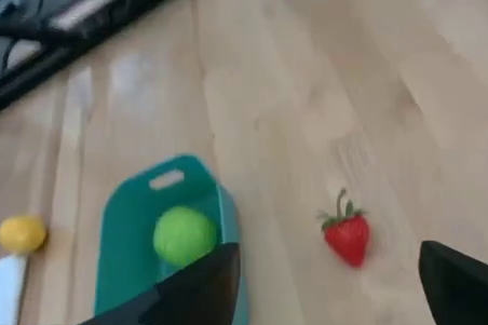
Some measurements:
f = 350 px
- In the approach direction, what's the distance between the fingertips and the lemon at (21, 232)? Use cm. No need to be exact. Say it as you would aloud.
- Twenty-four centimetres.
- Does reaching the lemon at (21, 232) mean moving the hand left or right?
- Left.
- How far is the small red strawberry at (344, 227) from my fingertips? Use cm. No need to be exact. Say it as you would aloud.
- Thirteen centimetres.
